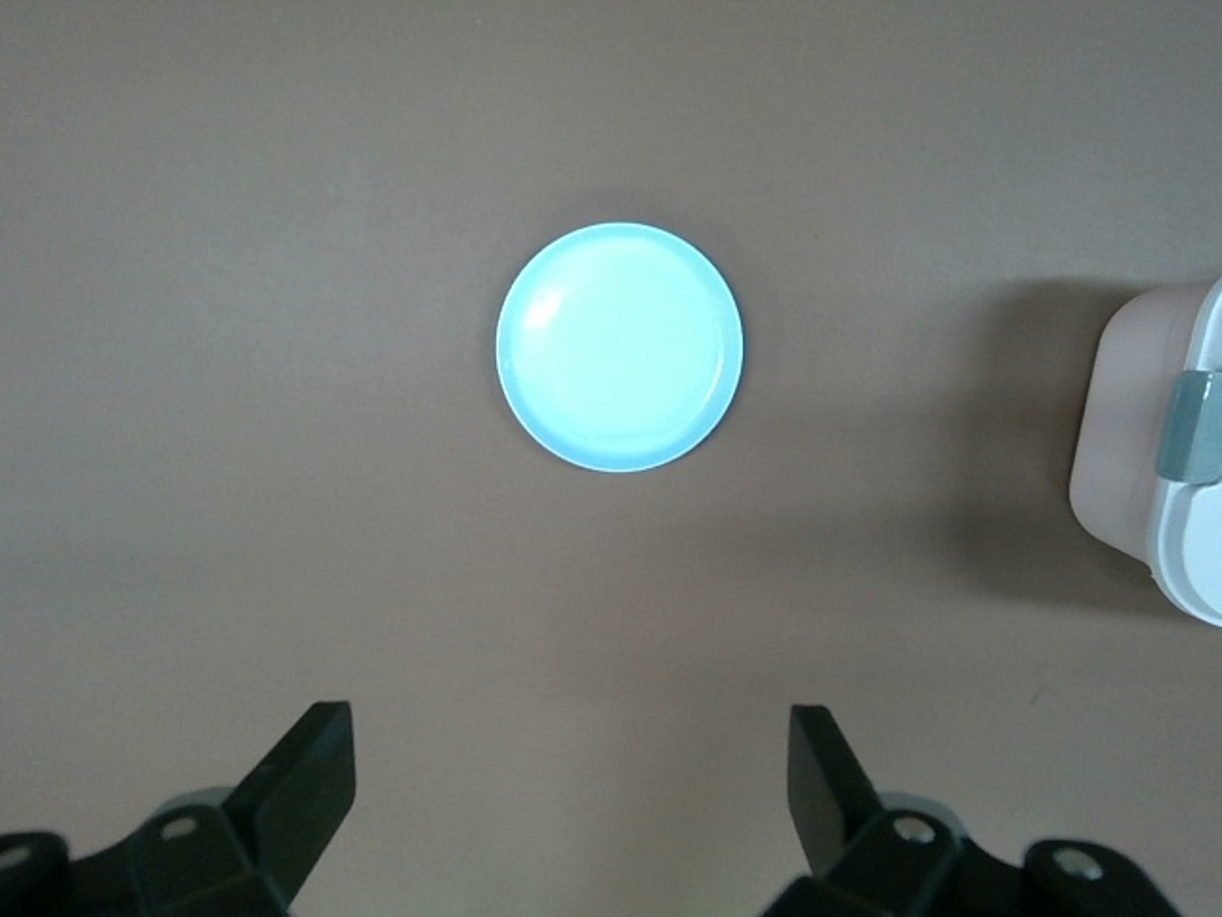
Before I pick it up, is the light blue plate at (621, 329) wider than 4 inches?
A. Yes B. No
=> A. Yes
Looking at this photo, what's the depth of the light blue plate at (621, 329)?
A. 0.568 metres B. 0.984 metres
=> A. 0.568 metres
